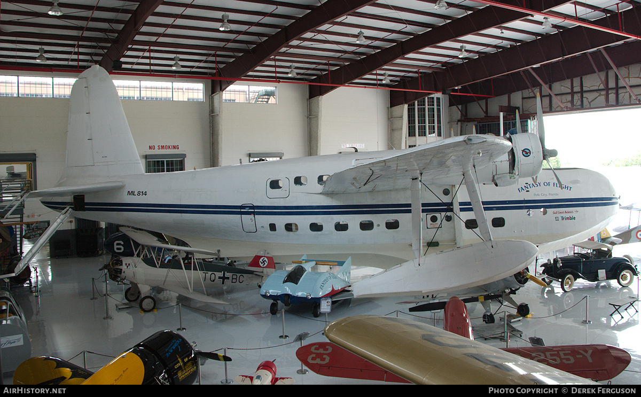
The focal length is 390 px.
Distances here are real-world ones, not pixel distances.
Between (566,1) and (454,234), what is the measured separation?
903 centimetres

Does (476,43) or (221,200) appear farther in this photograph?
(476,43)

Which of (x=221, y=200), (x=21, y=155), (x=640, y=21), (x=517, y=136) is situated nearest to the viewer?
(x=517, y=136)

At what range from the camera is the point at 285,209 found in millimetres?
9914

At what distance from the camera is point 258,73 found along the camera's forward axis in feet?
74.6

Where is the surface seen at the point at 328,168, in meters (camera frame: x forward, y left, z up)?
(9.68, -0.20, 0.75)

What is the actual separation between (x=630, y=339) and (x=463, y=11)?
1334 centimetres

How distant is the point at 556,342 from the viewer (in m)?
7.34

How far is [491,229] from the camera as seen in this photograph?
983cm

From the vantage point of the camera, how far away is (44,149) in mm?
18562

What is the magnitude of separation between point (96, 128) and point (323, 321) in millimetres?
7961

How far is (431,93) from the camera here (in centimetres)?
2441

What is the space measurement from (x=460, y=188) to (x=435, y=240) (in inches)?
58.2

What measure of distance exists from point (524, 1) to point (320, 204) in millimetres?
9923

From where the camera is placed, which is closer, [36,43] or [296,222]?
[296,222]

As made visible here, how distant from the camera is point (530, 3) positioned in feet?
42.8

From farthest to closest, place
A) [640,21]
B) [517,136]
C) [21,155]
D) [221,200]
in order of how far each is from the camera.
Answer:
[21,155] → [640,21] → [221,200] → [517,136]

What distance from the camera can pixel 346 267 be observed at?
1003 cm

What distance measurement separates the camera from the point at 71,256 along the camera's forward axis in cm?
1769

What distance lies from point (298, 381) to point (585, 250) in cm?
1429

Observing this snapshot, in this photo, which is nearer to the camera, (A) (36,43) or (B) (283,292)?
(B) (283,292)

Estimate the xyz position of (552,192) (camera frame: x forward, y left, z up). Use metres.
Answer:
(9.91, -5.84, 0.15)

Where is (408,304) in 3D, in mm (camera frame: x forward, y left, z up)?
(9906, -2221, -2658)
